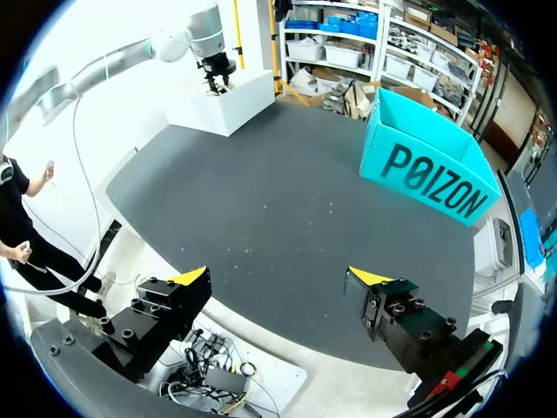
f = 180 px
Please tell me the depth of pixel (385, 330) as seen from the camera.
About 5.8 cm
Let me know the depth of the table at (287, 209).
About 37.6 cm
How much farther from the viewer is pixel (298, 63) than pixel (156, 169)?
About 156.6 cm
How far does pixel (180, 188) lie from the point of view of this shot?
About 42.4 cm
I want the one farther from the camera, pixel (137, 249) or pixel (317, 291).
Pixel (137, 249)
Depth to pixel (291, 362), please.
About 69.5 cm
